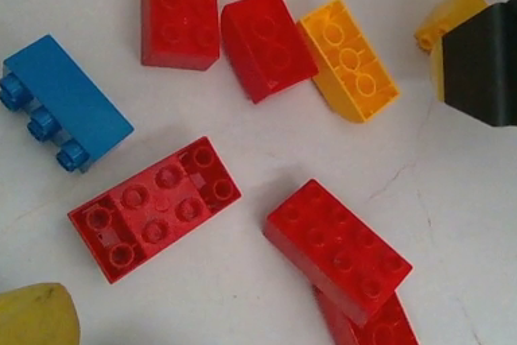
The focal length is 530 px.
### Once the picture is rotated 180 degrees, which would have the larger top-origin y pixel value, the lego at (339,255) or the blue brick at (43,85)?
the blue brick

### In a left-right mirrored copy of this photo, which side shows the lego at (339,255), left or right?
left

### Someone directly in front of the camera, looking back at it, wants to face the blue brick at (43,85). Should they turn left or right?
right

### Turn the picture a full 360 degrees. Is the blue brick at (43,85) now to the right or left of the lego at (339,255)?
left

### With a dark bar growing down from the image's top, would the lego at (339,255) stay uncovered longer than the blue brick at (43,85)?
yes

